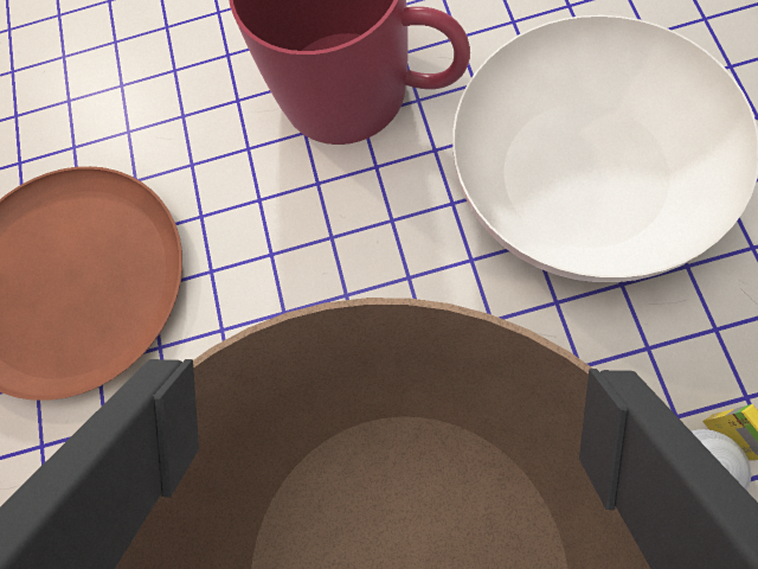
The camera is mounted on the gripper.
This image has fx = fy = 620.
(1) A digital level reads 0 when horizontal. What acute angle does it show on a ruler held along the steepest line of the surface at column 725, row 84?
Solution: 83 deg
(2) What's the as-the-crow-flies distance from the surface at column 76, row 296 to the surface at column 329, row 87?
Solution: 218 mm
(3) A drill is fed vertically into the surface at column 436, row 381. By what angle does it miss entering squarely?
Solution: 78 deg
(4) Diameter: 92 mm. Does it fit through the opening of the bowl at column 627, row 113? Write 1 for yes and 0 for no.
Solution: 1
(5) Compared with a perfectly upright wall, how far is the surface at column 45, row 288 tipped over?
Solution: 90 deg
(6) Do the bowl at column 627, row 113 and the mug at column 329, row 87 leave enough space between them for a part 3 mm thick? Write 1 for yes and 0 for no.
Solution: 1
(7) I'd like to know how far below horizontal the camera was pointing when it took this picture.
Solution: 71 deg
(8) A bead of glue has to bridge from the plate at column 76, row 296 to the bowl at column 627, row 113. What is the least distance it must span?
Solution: 183 mm
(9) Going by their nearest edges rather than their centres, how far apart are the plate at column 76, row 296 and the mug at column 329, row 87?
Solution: 101 mm
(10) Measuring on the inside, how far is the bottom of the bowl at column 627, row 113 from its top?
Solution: 44 mm
